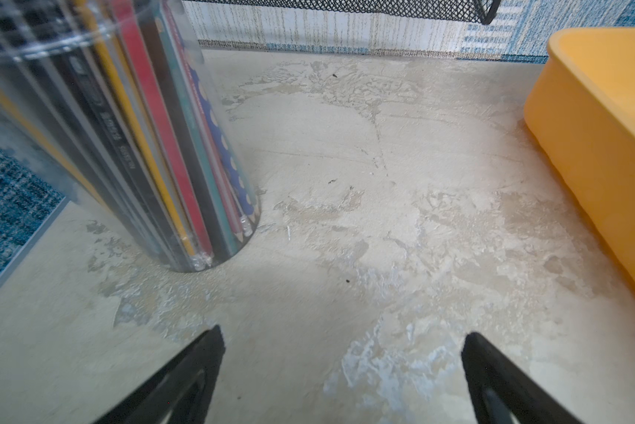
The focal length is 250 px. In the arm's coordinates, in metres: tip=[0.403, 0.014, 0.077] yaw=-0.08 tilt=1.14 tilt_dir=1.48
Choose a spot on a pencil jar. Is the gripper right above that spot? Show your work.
Pencil jar: pixel (115, 122)
Spot straight below the gripper: (345, 368)
Gap right in the picture ≈ -0.088 m
Gap up in the picture ≈ 0.062 m
Picture right, in the arm's axes = (cos(yaw), sin(yaw)) = (cos(-0.08), sin(-0.08)) = (0.997, -0.080)
Picture up, in the arm's axes = (-sin(yaw), cos(yaw)) = (0.080, 0.997)
Move = gap right × picture right + gap up × picture up = -0.088 × (0.997, -0.080) + 0.062 × (0.080, 0.997) = (-0.083, 0.069) m
Goal = tip + move = (0.403, 0.014) + (-0.083, 0.069) = (0.320, 0.083) m
Distance to move = √((-0.083)² + 0.069²) = 0.108 m
Lined up (within 0.02 m)? 0.108 ≥ 0.02, so no
